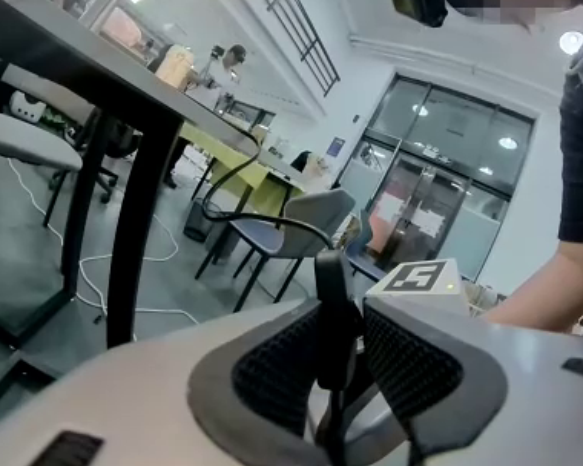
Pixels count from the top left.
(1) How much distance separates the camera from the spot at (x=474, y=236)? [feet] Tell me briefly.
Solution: In this image, the depth of the spot at (x=474, y=236) is roughly 11.3 ft.
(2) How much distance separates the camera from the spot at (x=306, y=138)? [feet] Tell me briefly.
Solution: In this image, the depth of the spot at (x=306, y=138) is roughly 16.6 ft.
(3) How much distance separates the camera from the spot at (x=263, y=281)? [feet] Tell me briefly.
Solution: In this image, the depth of the spot at (x=263, y=281) is roughly 5.8 ft.
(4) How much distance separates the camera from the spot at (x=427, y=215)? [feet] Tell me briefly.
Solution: In this image, the depth of the spot at (x=427, y=215) is roughly 12.9 ft.
